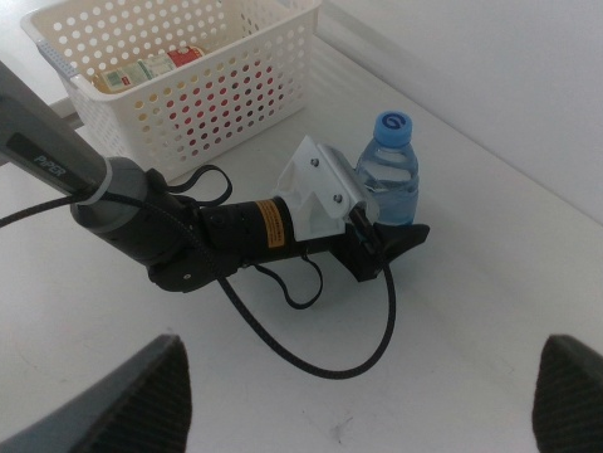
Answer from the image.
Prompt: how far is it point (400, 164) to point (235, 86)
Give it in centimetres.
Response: Best guess: 22.7 centimetres.

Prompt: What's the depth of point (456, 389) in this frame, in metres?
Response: 0.511 metres or so.

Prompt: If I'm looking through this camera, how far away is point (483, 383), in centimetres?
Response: Depth: 51.4 centimetres.

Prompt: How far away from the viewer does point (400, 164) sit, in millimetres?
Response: 492 millimetres, roughly.

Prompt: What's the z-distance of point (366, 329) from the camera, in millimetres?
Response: It's 548 millimetres away.

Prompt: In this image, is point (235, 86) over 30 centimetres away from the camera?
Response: Yes

